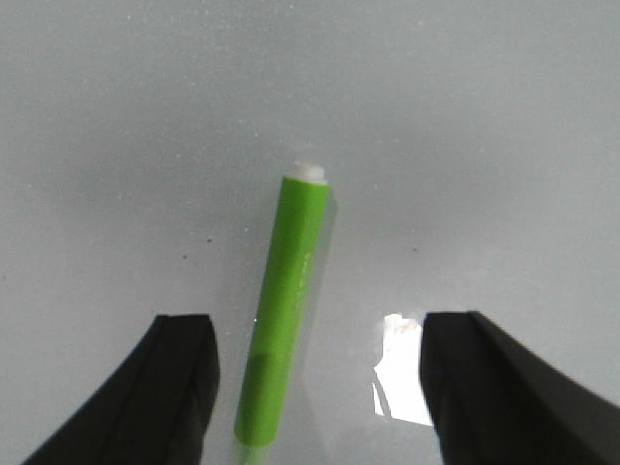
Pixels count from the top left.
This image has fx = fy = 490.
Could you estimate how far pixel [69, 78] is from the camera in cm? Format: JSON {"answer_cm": 17.0}
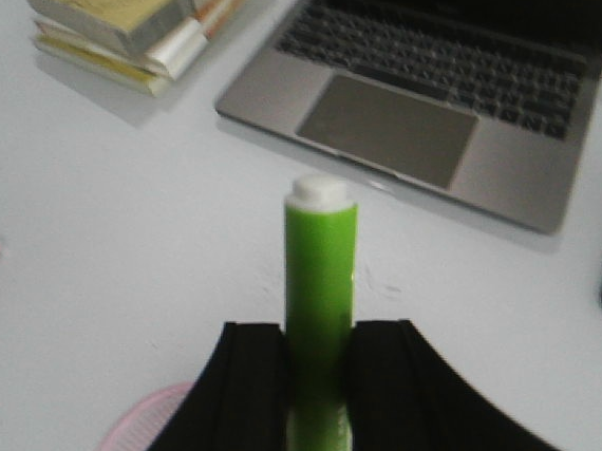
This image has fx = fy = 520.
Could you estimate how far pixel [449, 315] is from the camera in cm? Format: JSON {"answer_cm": 36.1}
